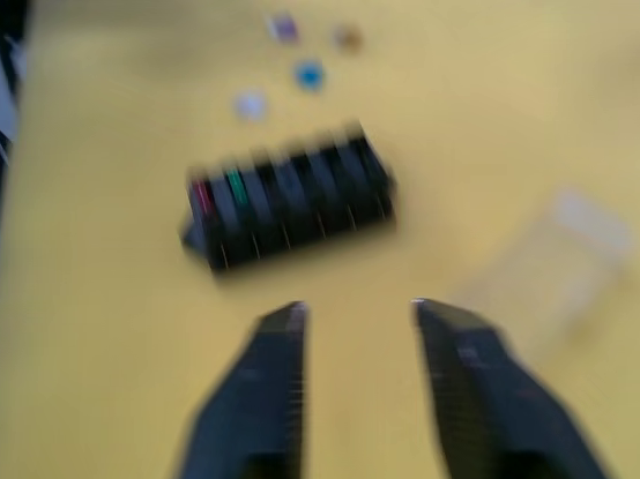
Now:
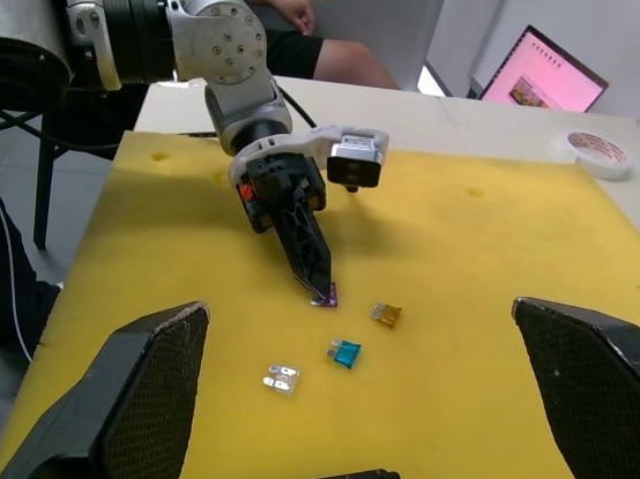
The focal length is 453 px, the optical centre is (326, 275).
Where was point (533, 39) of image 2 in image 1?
out of view
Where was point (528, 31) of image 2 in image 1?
out of view
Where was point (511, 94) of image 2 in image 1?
out of view
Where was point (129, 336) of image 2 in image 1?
on the gripper
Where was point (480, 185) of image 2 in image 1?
out of view
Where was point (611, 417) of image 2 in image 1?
on the gripper
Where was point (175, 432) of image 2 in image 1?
on the gripper
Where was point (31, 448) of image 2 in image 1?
on the gripper
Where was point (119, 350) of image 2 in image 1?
on the gripper
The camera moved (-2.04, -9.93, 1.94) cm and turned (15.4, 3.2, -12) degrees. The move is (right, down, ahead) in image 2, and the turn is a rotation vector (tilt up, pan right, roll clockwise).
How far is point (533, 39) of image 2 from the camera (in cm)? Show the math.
Match in image 1: out of view, so can't triangulate
Depth by eye: about 102.8 cm
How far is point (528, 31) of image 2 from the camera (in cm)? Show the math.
Match in image 1: out of view, so can't triangulate
Depth by eye: about 104.0 cm
